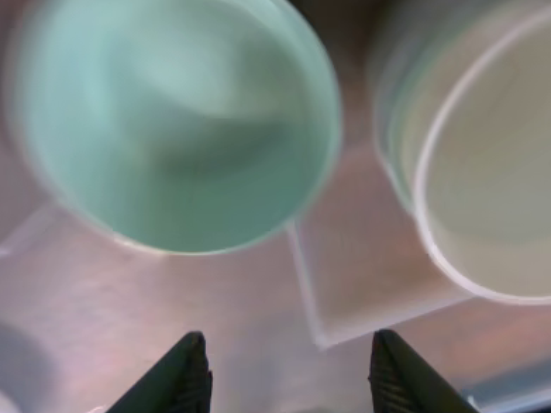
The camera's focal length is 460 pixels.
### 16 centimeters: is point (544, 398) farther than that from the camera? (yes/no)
Yes

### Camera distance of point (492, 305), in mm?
The camera is 299 millimeters from point (492, 305).

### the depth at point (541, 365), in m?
Estimated at 0.331 meters.

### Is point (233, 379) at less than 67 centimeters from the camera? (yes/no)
Yes

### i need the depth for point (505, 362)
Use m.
That's 0.329 meters.

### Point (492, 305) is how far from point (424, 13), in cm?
Close to 19.6 centimeters.

